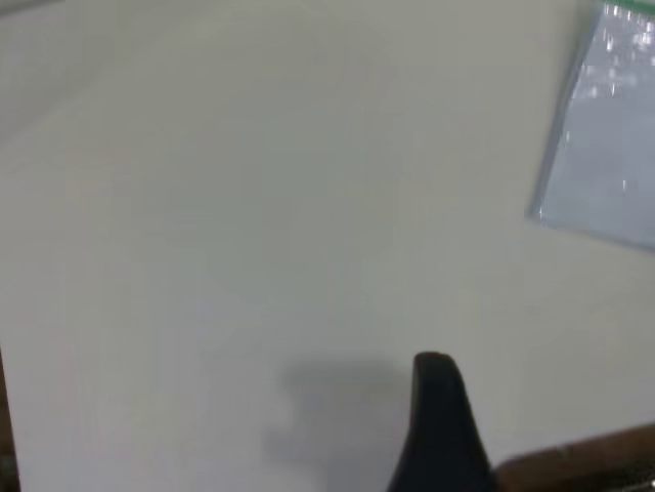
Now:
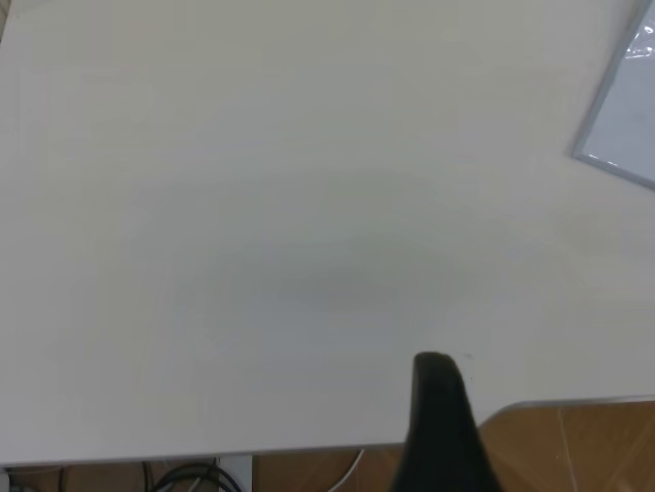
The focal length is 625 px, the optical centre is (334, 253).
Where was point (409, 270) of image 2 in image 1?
[402, 372]
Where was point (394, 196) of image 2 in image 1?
[376, 302]
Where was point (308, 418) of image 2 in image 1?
out of view
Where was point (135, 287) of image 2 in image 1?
[178, 438]
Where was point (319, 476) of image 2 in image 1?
hidden
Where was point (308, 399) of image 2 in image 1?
out of view
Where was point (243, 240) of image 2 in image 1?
[256, 374]
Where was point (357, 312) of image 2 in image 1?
[366, 421]
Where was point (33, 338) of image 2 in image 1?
out of view
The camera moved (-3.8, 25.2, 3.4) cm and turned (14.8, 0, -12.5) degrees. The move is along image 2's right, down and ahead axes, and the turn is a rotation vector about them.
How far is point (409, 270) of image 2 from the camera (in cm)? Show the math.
In image 1: (402, 372)
Lens distortion: small
Without the rotation = (402, 372) rotated by (-14.8, 0, 12.5) degrees = (360, 564)
Shift in y = 564 - 270 = 294 px
Pixels from centre = 564 - 253 = 311 px
Depth = (focal length * move down - pixels from centre * move ahead) / shift = (625 * 25.2 - 311 * 3.4) / 294 = (15750 - 1057.4) / 294 = 14692.6 / 294 = 50.0 cm
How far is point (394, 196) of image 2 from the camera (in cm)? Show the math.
In image 1: (376, 302)
Lens distortion: small
Without the rotation = (376, 302) rotated by (-14.8, 0, 12.5) degrees = (348, 479)
Shift in y = 479 - 196 = 283 px
Pixels from centre = 479 - 253 = 226 px
Depth = (focal length * move down - pixels from centre * move ahead) / shift = (625 * 25.2 - 226 * 3.4) / 283 = (15750 - 768.4) / 283 = 14981.6 / 283 = 52.9 cm
